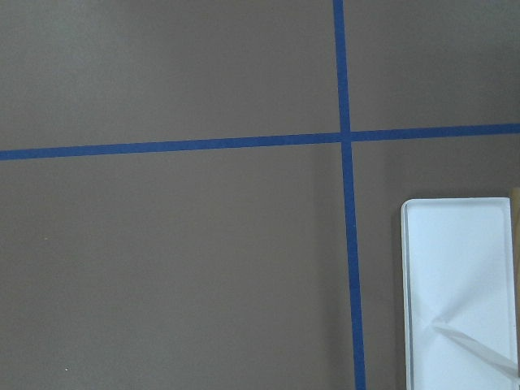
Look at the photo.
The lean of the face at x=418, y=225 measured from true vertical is 89°.
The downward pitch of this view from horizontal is 85°.
